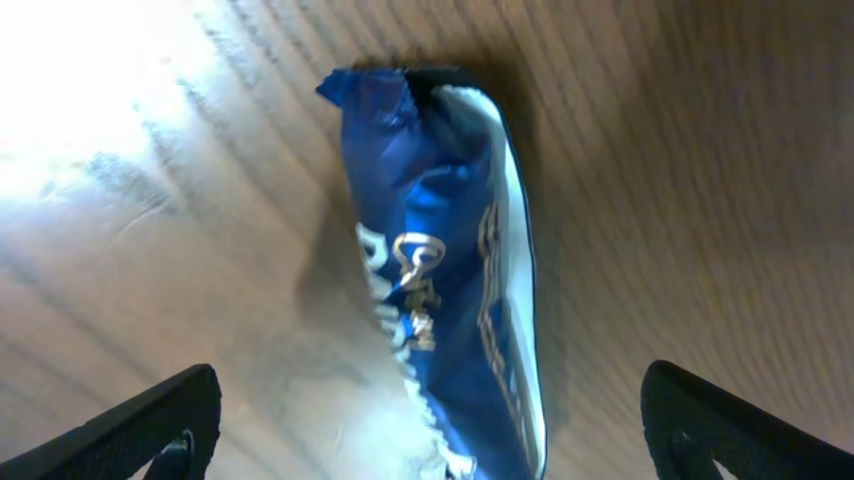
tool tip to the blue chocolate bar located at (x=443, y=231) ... 0.04 m.
